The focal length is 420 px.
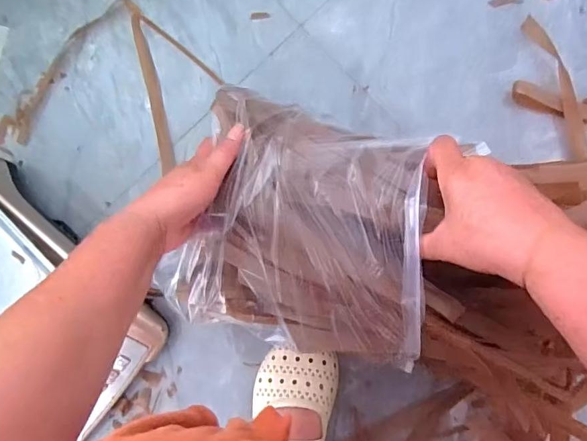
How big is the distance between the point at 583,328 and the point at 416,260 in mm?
125

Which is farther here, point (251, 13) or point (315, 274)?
point (251, 13)

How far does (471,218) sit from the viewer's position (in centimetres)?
27.7

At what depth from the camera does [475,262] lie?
27.2cm

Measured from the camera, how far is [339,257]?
0.349m

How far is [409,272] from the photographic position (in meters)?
0.329

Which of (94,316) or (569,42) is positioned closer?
(94,316)

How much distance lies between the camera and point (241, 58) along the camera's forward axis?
556 mm

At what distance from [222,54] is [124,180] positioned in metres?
0.211

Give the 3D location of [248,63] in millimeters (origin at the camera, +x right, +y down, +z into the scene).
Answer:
(-58, -205, 553)

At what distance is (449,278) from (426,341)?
0.056 m

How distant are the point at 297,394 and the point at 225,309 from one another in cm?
13.4

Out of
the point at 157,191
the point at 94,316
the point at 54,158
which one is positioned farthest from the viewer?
the point at 54,158

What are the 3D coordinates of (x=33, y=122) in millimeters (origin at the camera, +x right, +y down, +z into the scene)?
(-361, -136, 593)

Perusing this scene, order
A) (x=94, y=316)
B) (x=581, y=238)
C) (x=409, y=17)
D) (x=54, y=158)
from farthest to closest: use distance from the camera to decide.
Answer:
1. (x=54, y=158)
2. (x=409, y=17)
3. (x=94, y=316)
4. (x=581, y=238)

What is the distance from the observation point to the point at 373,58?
1.741 feet

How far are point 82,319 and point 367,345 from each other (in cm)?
22.9

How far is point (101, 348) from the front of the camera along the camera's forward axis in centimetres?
29.2

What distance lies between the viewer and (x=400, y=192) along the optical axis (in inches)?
12.99

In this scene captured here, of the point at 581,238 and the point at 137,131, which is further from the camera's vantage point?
the point at 137,131

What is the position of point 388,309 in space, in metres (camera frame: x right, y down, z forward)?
(0.078, 0.073, 0.345)

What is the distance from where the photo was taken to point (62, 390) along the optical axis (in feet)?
0.866

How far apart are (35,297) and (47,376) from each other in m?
0.053
